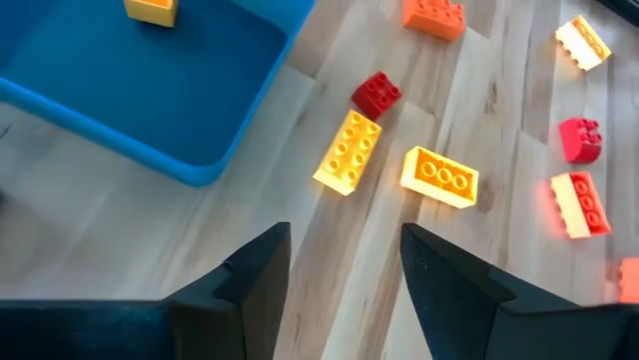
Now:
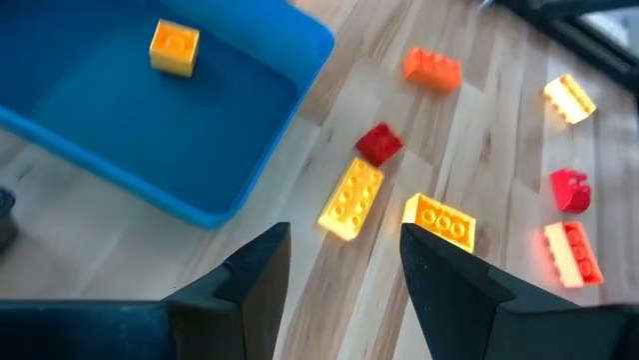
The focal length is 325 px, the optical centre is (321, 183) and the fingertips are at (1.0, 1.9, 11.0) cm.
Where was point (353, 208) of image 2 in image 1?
[350, 162]
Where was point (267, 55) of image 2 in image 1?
[252, 1]
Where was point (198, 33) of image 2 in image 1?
out of view
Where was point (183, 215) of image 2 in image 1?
[170, 172]
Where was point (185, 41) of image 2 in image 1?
out of view
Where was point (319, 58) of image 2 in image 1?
[307, 3]
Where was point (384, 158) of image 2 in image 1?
[382, 110]
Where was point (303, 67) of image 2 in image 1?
[290, 13]
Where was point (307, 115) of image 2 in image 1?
[298, 67]
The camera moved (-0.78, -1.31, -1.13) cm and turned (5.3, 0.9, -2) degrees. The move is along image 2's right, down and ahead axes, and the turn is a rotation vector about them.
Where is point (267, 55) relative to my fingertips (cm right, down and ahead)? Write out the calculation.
Match in image 1: (252, 1)
Lens distortion: small
Corrected for the turn = (252, 1) rotated by (-5.3, -0.9, 2) degrees = (256, 36)
Shift in y = 36 - 55 = -19 px
Pixels from centre = 36 - 183 = -147 px
Depth = (focal length * move down - pixels from centre * move ahead) / shift = (325 * (-1.31) - (-147) * (-1.13)) / (-19) = (-425.75 - 166.11) / (-19) = -591.86 / (-19) = 31.2 cm
Right of the camera = (x - centre x) * depth / focal length = (267 - 321) * 31.2 / 325 = -5.2 cm
Down from the camera = (y - centre y) * depth / focal length = (55 - 183) * 31.2 / 325 = -12.3 cm
From the fingertips = (right, down, depth) - fingertips = (-5.2, -12.3, 31.2) - (1.0, 1.9, 11.0) = (-6.2, -14.2, 20.2) cm
Between the fingers? no
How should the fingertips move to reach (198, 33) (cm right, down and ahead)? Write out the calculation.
Match in image 1: out of view, so can't triangulate
Depth by eye ~ 27.3 cm
Right of the camera ~ -10.5 cm
Down from the camera ~ -12.7 cm
From the fingertips = (right, down, depth) - fingertips = (-10.5, -12.7, 27.3) - (1.0, 1.9, 11.0) = (-11.5, -14.6, 16.3) cm
Between the fingers? no
